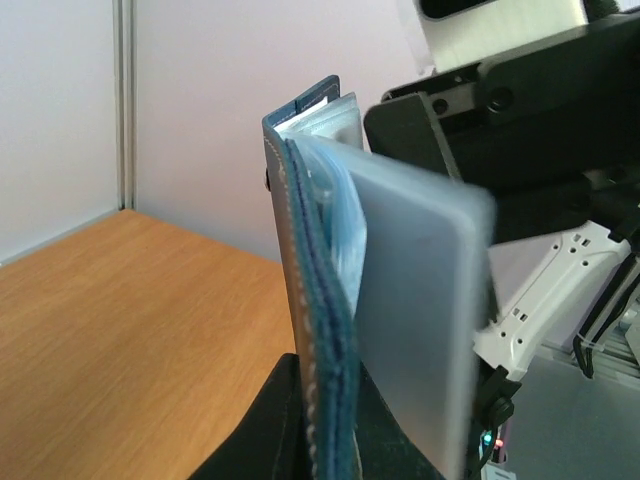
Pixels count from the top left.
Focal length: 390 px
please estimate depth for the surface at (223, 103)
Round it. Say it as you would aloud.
seventy-six centimetres
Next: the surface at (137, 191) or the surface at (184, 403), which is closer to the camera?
the surface at (184, 403)
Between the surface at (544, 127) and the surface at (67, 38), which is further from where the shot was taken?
the surface at (67, 38)
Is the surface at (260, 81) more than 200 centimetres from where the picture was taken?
no
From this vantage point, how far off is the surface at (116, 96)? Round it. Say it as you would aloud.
seventy-nine centimetres
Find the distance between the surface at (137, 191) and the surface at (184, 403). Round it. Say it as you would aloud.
fifty-seven centimetres
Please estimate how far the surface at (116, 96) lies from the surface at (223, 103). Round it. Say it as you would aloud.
twenty-three centimetres
